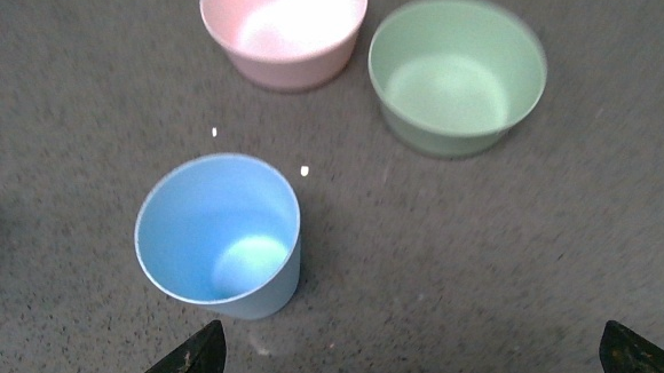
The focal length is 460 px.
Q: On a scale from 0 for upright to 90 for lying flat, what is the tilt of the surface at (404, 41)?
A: 27 deg
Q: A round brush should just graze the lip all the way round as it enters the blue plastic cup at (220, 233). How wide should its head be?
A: 71 millimetres
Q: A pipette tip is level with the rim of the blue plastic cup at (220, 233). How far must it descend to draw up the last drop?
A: 78 millimetres
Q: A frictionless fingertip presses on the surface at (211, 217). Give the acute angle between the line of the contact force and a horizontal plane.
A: 7 deg
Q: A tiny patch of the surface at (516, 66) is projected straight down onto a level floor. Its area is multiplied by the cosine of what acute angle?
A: 68 deg
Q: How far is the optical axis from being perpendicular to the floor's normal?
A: 60 deg
